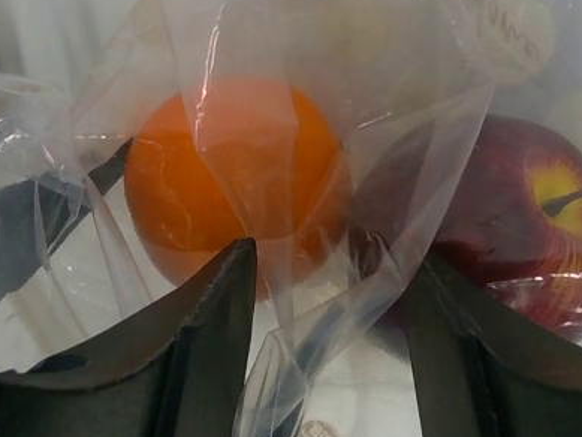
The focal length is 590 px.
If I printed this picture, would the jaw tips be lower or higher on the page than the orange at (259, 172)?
lower

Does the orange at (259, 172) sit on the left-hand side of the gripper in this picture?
yep

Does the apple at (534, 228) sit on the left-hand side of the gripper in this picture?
nope

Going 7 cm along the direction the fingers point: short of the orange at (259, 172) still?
nope

